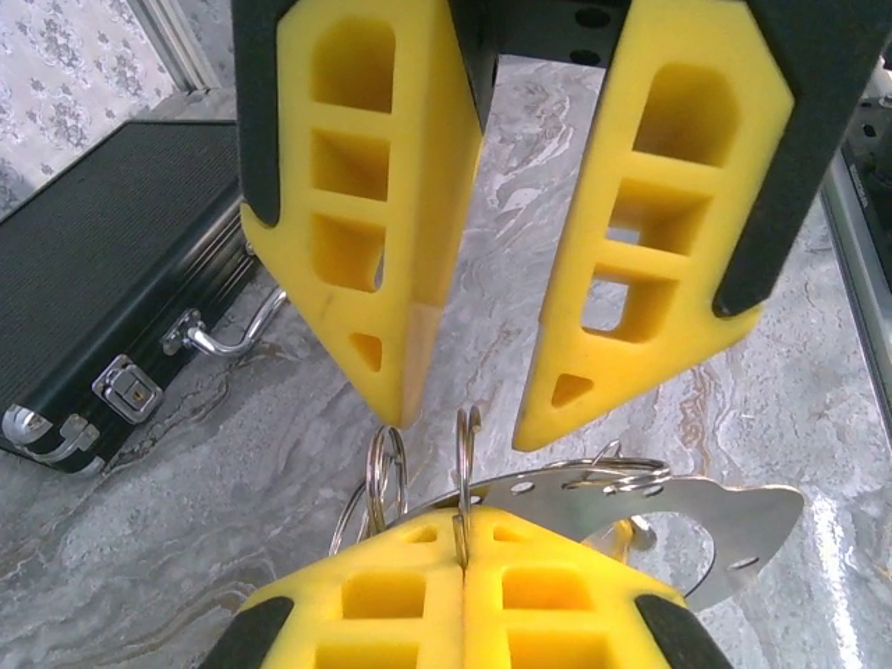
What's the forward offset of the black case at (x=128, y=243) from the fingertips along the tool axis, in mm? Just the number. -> 285
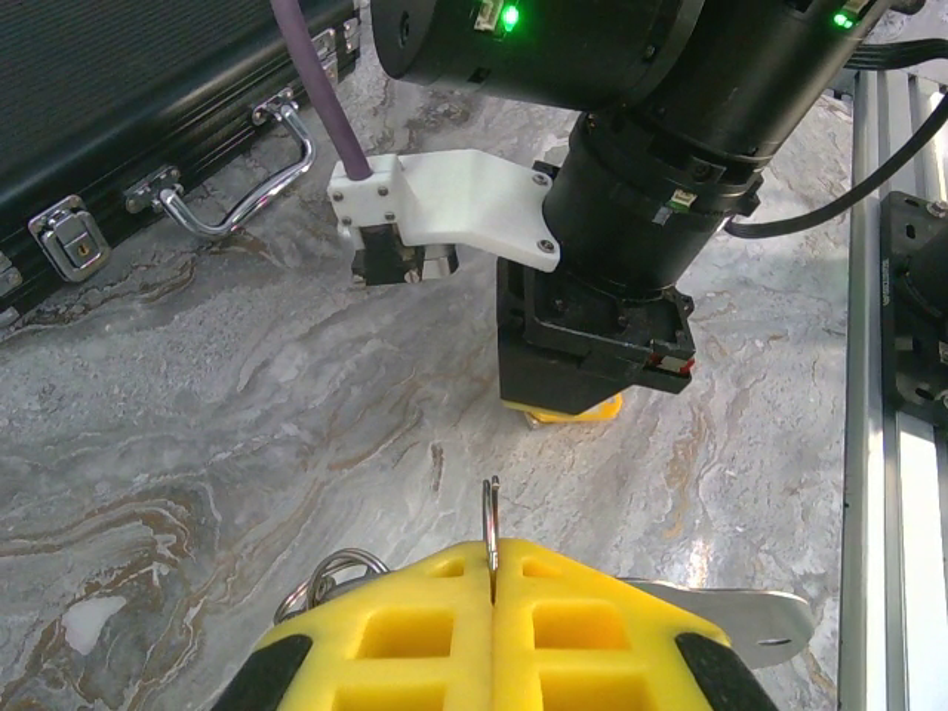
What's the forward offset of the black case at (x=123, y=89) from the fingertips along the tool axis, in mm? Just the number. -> 250
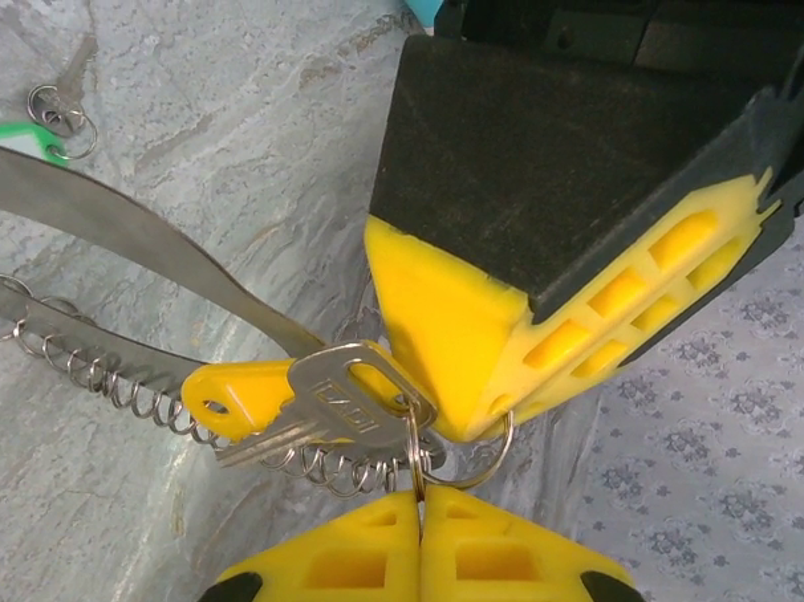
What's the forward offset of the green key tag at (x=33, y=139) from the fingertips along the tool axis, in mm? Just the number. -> 124
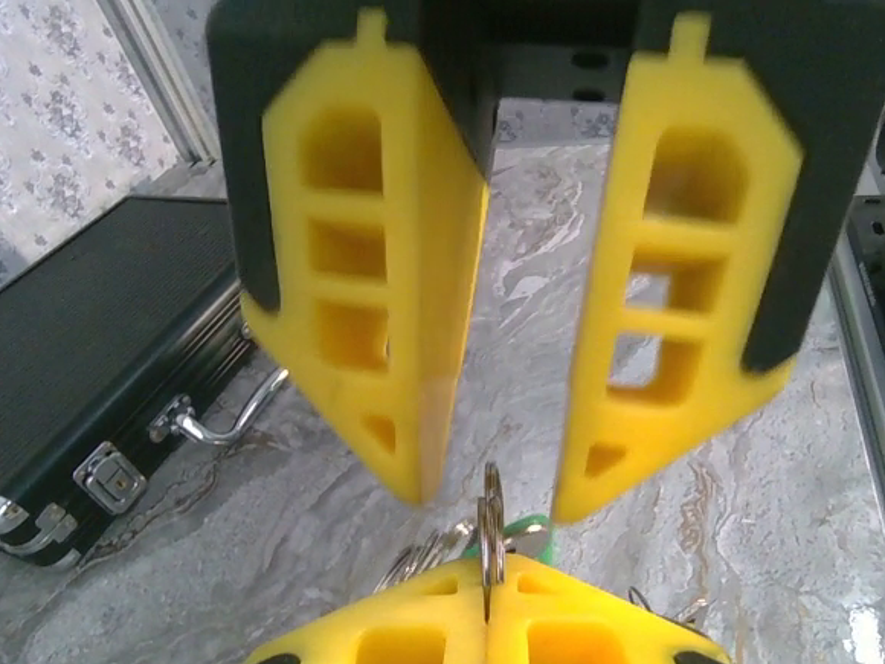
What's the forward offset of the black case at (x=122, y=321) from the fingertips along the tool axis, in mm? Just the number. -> 294
